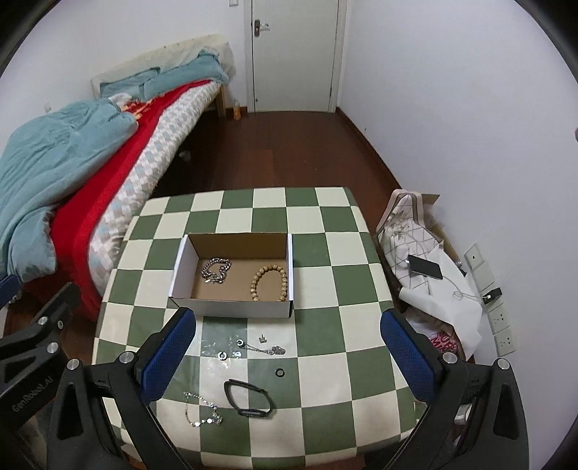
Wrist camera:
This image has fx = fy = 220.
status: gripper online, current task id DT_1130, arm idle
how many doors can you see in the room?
just one
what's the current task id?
the current task id is DT_1130.
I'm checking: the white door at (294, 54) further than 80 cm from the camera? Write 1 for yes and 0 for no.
1
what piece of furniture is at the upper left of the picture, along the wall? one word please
bed
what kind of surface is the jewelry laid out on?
it's on a table with a green and white checkered top.
